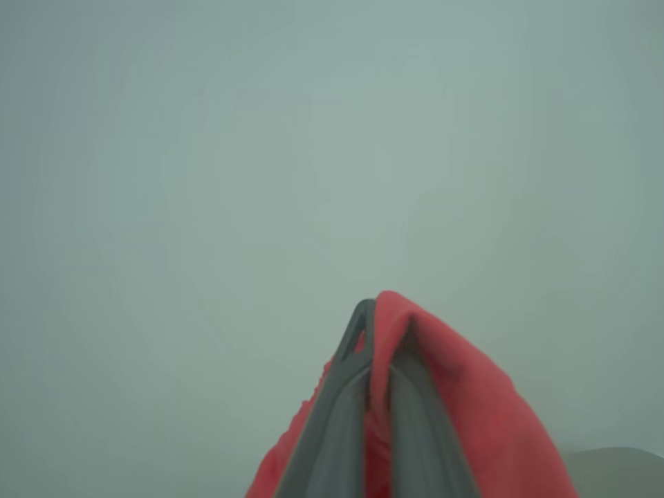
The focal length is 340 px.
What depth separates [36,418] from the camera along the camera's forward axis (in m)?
0.58

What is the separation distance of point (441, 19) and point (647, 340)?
83.1 cm

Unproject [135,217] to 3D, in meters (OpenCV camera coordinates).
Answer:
(-0.317, -0.050, 0.600)

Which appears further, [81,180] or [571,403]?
[571,403]

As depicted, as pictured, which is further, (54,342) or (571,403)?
(571,403)

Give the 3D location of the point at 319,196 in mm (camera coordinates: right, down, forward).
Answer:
(-21, -97, 648)

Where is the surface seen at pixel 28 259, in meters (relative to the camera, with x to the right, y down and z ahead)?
(-0.469, 0.018, 0.574)

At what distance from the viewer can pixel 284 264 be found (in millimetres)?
649

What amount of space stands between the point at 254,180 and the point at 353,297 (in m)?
0.28

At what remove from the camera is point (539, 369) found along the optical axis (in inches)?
25.90

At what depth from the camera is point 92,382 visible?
1.971ft

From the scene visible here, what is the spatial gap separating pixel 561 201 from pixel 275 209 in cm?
55.6

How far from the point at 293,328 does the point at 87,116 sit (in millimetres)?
474

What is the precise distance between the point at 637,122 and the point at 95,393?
1139mm

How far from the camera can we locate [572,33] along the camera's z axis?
629 millimetres

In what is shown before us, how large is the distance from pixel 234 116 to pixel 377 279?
0.38 meters

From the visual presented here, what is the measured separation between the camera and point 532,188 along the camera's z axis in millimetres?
639

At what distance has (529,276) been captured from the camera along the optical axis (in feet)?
2.09

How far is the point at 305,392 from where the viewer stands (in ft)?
2.22

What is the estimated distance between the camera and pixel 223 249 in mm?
630
